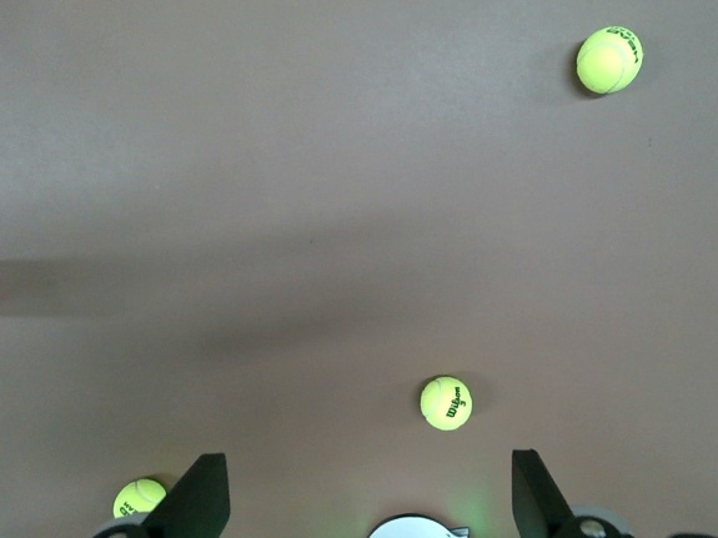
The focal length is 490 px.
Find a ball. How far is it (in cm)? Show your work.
Position in the image: (612, 53)
Edges: (588, 38), (631, 81)
Size in the image = sqrt((631 - 588)^2 + (81 - 38)^2) = 61 px
Real size: about 6.5 cm
Distance = focal length * real size / size in the image = 490 * 6.5 / 61 = 52.2 cm
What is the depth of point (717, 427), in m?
0.69
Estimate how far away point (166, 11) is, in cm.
53.6
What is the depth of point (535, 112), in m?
0.57
